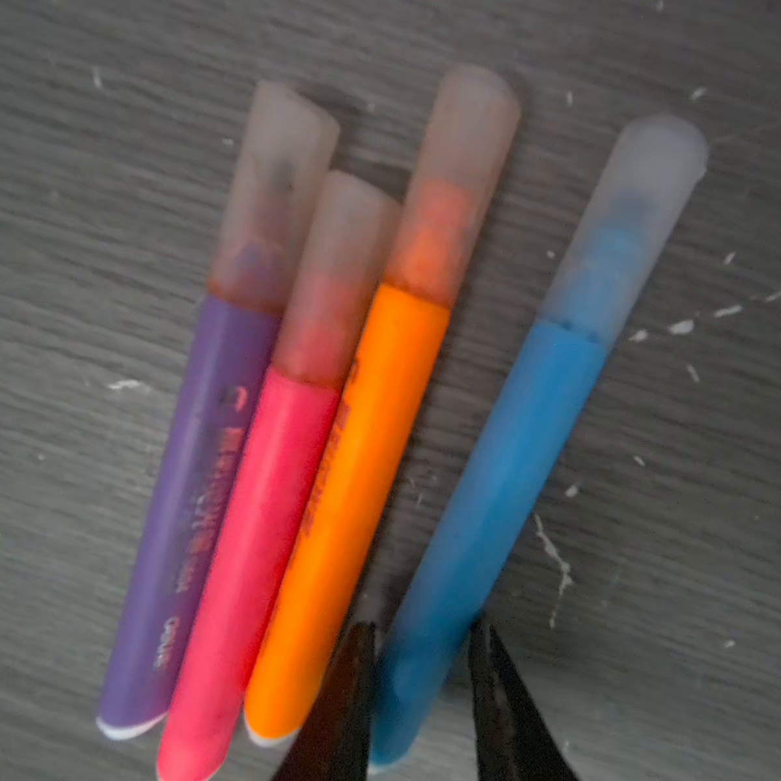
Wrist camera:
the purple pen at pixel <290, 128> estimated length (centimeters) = 13.2
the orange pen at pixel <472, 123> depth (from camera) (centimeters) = 7.6
